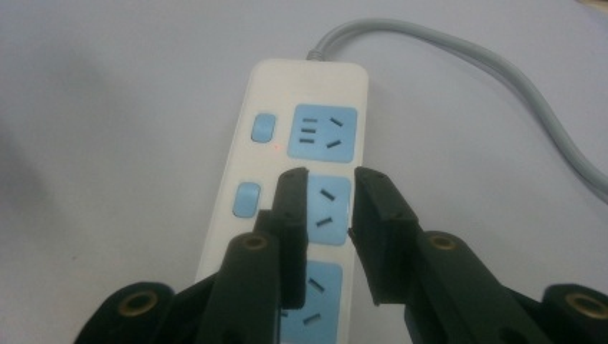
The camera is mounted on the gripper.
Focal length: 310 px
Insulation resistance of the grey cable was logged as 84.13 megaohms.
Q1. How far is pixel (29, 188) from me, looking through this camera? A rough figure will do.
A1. About 0.20m from the camera.

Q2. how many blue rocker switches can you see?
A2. Two blue rocker switches are visible.

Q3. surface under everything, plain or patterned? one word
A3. Plain

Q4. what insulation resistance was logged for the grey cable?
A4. 84.13 megaohms

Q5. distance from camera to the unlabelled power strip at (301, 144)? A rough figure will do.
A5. The camera is 0.16m from the unlabelled power strip at (301, 144).

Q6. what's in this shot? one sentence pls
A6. A white power strip with blue sockets and a grey cord lies on a pale surface, with dark gripper fingers in front of it.

